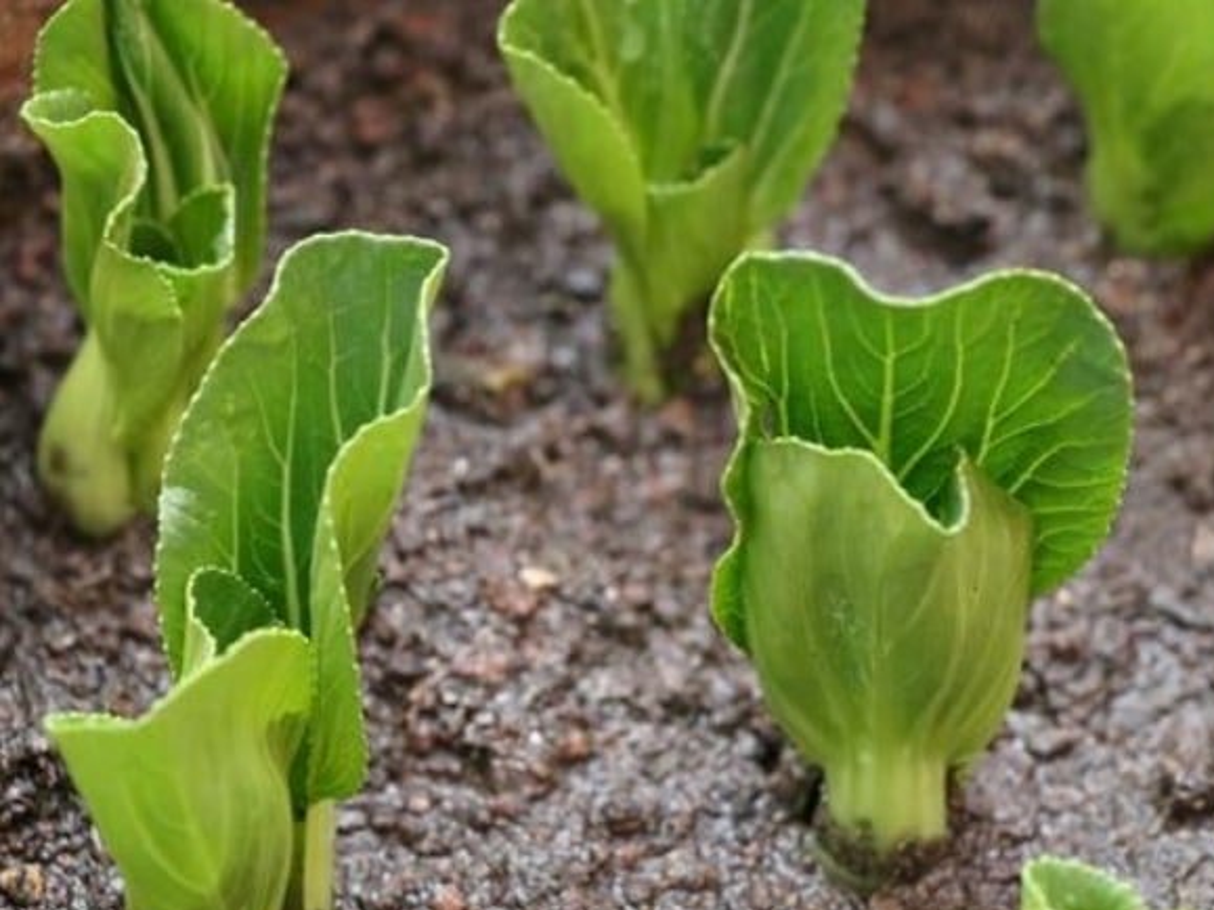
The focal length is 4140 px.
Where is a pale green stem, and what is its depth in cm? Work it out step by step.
Location: (87, 449)
Edges: (89, 332), (95, 535)
Size in the image = √((95 - 89)² + (535 - 332)²) = 203 px
Actual size ≈ 3.2 cm
Depth = focal length × actual size / size in the image = 4140 × 3.2 / 203 = 65.3 cm
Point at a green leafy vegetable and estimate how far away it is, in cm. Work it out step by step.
Location: (904, 510)
Edges: (862, 841), (934, 300)
Size in the image = √((934 - 862)² + (841 - 300)²) = 546 px
Actual size ≈ 7.6 cm
Depth = focal length × actual size / size in the image = 4140 × 7.6 / 546 = 57.6 cm
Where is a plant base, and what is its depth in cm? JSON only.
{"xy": [309, 896], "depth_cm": 59.5}
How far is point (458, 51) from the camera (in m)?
0.750
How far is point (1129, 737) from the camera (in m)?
0.651
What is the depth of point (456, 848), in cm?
62.6
